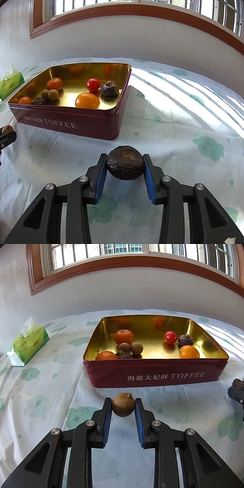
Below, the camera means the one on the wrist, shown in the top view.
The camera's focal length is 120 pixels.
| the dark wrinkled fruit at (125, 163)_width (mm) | 35 |
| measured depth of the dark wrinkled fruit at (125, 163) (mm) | 101 |
